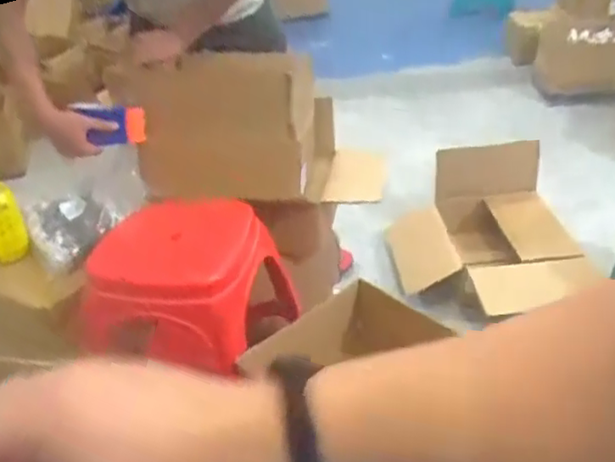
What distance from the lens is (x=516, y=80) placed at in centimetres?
264.6

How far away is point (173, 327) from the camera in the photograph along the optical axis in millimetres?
1065

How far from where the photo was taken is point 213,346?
1.09 m

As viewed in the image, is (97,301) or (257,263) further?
(257,263)

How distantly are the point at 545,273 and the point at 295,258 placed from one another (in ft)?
1.96

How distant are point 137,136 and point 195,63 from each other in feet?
0.73

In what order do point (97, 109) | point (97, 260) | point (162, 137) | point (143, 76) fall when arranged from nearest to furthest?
point (97, 260) → point (97, 109) → point (143, 76) → point (162, 137)

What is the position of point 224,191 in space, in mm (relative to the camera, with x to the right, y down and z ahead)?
(-226, -107, 1704)

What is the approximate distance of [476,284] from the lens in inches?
57.43

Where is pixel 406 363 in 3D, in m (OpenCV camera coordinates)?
(0.048, 0.064, 0.303)

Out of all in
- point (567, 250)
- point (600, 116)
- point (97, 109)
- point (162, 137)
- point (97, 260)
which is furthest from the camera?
point (600, 116)

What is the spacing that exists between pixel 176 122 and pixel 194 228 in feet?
1.71

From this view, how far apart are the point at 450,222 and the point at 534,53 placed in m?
1.25

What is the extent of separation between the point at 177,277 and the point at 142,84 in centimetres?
59.4

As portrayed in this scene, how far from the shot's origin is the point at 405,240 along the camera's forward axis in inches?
57.37

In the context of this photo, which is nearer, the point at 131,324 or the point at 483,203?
the point at 131,324

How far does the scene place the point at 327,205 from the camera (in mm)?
1301

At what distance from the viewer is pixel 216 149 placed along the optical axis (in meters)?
1.57

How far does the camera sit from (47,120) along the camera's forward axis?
1.15 m

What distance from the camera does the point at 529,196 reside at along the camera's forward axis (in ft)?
5.59

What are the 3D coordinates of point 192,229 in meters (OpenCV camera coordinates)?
(-0.203, -0.002, 1.112)

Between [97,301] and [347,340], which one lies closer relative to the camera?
[97,301]

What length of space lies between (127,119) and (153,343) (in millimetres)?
435
